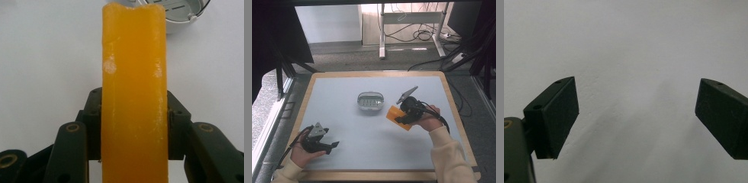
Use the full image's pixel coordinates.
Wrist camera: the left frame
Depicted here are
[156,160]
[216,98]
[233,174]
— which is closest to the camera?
[233,174]

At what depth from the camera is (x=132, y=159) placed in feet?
0.237

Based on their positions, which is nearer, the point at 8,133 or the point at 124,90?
the point at 124,90

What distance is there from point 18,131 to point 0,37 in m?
0.138

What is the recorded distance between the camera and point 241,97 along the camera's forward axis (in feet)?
0.737

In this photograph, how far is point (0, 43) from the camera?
0.740 feet

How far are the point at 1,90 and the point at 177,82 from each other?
236 mm

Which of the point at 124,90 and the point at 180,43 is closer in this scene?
the point at 124,90

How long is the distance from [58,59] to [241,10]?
0.922 feet

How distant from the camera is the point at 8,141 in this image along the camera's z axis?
0.649 feet

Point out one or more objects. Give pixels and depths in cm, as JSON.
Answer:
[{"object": "orange bar", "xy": [133, 92], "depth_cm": 7.4}]

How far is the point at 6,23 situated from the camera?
9.17 inches

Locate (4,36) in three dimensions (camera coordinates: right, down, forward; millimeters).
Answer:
(-168, -78, 228)

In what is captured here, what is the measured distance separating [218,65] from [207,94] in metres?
0.045

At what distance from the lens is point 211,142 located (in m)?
0.064

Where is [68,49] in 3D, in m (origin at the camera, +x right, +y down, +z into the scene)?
(-0.076, -0.058, 0.229)

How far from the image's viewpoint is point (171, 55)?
23.4 cm

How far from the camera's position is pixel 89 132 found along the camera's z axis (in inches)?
3.08
